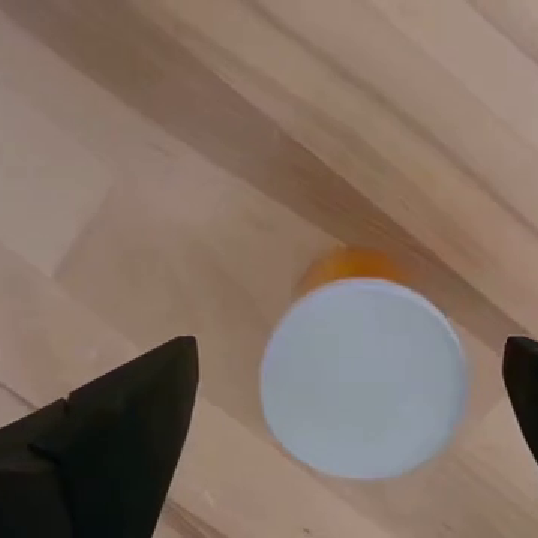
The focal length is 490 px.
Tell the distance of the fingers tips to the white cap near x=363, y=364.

approx 0.6cm

